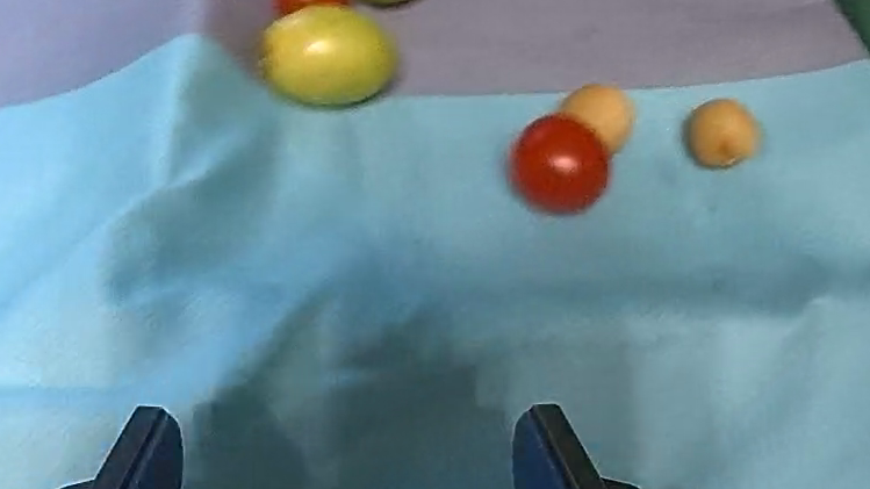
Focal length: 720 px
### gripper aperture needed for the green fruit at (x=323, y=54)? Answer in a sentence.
The span of the green fruit at (x=323, y=54) from edge to edge is 46 mm.

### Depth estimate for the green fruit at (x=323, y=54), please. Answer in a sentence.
From where the picture was taken, the green fruit at (x=323, y=54) is about 227 mm away.

